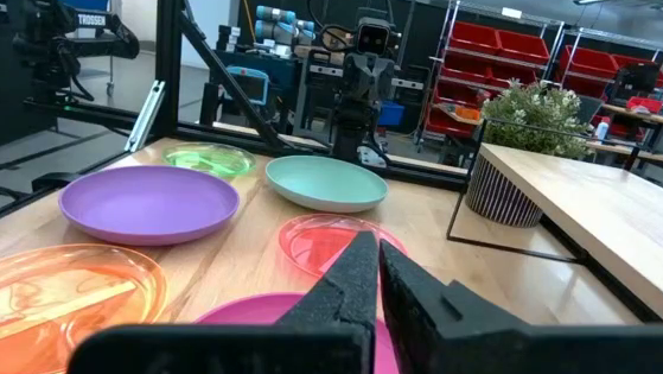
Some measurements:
closer: point (638, 191) or point (643, 48) = Point (638, 191).
closer: point (483, 86) or point (658, 170) = Point (658, 170).
closer: point (469, 64) or point (34, 328) = Point (34, 328).
measured depth of point (326, 177) = 2.2 ft.
point (643, 48) → point (34, 328) length = 18.5 ft.
point (469, 64) → point (638, 191) length = 13.9 ft.
estimated 3D distance, point (483, 86) to point (658, 170) = 5.7 ft.
